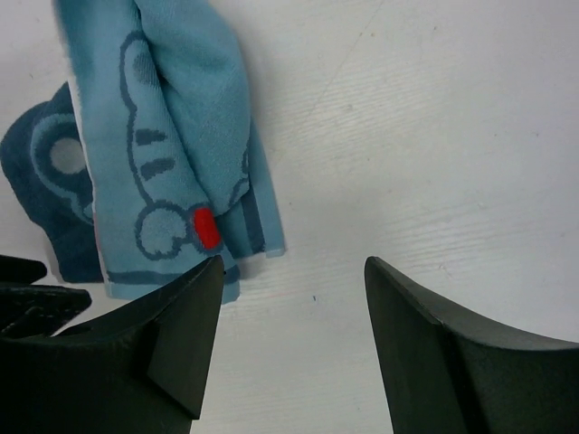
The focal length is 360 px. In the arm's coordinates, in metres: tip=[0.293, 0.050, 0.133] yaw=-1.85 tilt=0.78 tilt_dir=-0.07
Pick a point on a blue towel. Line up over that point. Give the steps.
Blue towel: at (172, 146)
Where the gripper would land: (328, 226)
Offset right in the picture ≈ -0.094 m
Offset up in the picture ≈ 0.056 m
Picture right, in the arm's axes = (cos(yaw), sin(yaw)) = (cos(-1.85), sin(-1.85)) = (-0.276, -0.961)
Picture up, in the arm's axes = (-sin(yaw), cos(yaw)) = (0.961, -0.276)
Move = offset right · picture right + offset up · picture up = -0.094 · (-0.276, -0.961) + 0.056 · (0.961, -0.276) = (0.080, 0.075) m
New position = tip + move = (0.293, 0.050) + (0.080, 0.075) = (0.373, 0.125) m
Length of the move = √(0.080² + 0.075²) = 0.110 m
Lined up to begin with (within 0.02 m)? 0.110 ≥ 0.02, so no
